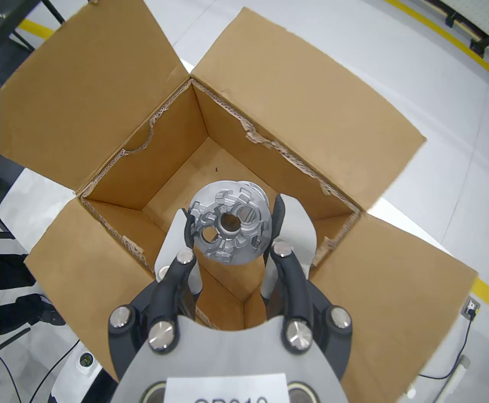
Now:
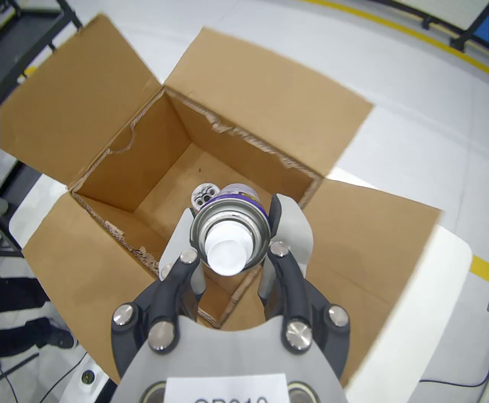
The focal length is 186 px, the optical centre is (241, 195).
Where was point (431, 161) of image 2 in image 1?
[431, 167]
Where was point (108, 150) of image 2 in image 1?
[123, 151]
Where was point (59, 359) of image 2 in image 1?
[51, 334]
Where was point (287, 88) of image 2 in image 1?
[338, 104]
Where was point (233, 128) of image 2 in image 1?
[271, 141]
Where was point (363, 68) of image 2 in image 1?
[380, 59]
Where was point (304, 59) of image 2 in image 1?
[321, 39]
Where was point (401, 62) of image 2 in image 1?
[419, 59]
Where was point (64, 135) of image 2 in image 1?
[72, 134]
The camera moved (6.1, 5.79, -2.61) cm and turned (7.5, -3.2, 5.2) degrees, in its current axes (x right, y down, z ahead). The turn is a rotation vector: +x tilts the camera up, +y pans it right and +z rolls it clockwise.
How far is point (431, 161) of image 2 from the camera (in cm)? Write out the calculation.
In image 1: (431, 167)
Lens distortion: too large to triangulate
Estimated depth ≈ 102.4 cm
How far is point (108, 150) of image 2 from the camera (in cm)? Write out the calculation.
In image 1: (123, 151)
Lens distortion: small
Without the rotation = (123, 151) rotated by (-7.5, 3.2, -5.2) degrees = (137, 187)
Parallax in y = 187 - 150 = 37 px
Pixels from centre = 187 - 195 = -8 px
Depth = (focal length × move down - pixels from centre × move ahead) / parallax = (186 × 5.79 - (-8) × (-2.61)) / 37 = (1076.94 - 20.88) / 37 = 1056.06 / 37 = 28.5 cm
